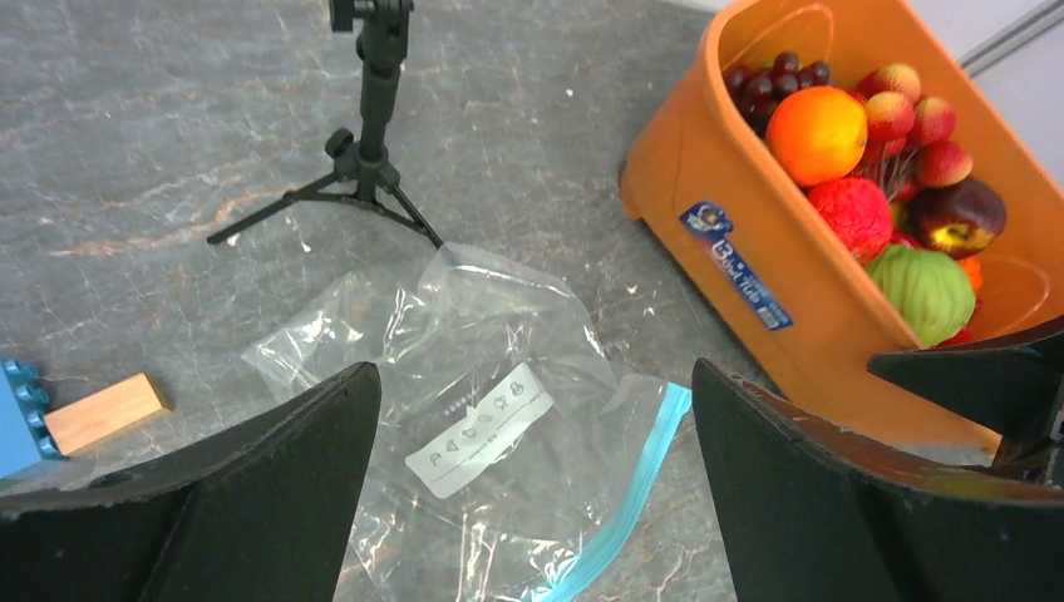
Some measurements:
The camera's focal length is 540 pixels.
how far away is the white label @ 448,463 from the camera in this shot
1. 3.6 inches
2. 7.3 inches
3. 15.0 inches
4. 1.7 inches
3
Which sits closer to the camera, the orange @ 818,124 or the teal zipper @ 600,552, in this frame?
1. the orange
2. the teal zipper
2
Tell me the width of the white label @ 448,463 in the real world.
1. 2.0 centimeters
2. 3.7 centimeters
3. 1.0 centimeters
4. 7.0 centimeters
2
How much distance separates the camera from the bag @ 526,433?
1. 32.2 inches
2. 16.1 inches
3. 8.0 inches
2
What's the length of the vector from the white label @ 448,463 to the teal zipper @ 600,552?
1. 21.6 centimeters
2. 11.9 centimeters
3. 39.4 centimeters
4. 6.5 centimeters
2
